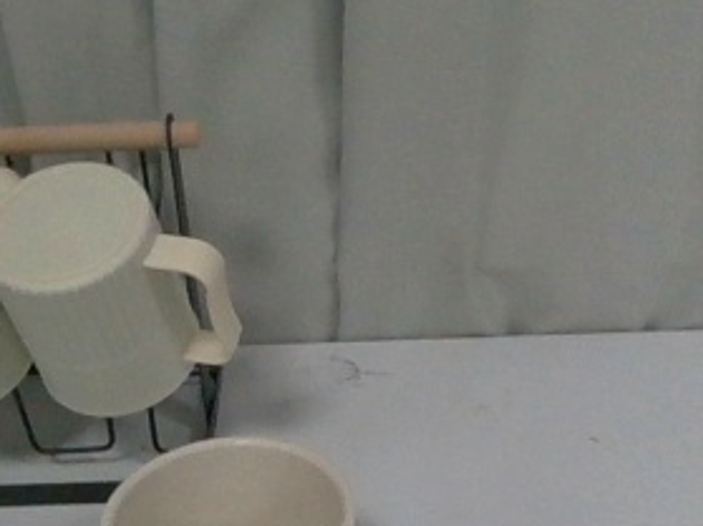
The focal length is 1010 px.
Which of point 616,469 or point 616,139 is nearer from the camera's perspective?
point 616,469

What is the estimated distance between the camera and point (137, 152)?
19.63 inches

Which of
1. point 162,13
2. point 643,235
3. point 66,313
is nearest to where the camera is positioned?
point 66,313

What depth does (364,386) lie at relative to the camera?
1.941ft

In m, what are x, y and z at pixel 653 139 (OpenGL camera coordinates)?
(0.165, 0.067, -0.556)

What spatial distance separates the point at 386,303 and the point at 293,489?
0.228m

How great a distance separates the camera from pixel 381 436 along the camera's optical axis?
0.545 metres

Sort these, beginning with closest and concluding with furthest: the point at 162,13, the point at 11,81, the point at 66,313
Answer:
1. the point at 66,313
2. the point at 162,13
3. the point at 11,81

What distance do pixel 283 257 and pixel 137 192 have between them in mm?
172

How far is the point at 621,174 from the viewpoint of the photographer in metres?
0.567

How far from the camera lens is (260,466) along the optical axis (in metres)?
0.405

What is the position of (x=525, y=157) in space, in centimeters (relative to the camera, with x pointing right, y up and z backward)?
(9.5, 5.7, -55.8)

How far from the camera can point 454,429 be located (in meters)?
0.551

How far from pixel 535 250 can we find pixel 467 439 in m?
0.124

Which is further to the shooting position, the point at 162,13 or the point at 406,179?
the point at 406,179

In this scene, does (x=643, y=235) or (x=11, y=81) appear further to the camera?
(x=643, y=235)

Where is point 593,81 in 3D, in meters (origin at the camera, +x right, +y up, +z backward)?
(0.127, 0.095, -0.536)

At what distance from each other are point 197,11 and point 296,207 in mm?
127

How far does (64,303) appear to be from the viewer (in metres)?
0.410

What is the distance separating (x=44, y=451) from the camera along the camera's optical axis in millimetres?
521

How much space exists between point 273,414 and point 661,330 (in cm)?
25.6

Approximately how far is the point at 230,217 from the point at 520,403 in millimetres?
197

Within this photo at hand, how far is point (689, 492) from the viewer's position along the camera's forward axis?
1.643 ft
